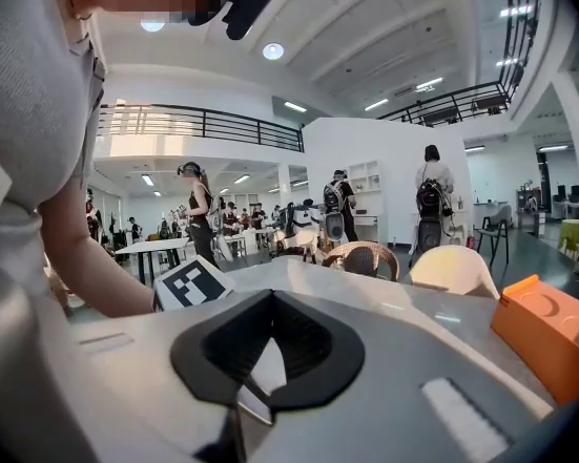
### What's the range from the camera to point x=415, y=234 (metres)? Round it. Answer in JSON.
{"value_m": 2.5}

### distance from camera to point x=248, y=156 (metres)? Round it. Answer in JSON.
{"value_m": 3.6}

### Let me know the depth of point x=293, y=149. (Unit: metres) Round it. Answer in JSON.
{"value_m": 4.7}

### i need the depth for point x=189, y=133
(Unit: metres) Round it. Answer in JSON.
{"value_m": 2.8}

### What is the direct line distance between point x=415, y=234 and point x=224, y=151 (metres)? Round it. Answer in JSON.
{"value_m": 4.3}

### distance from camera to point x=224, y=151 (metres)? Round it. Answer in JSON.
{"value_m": 3.2}

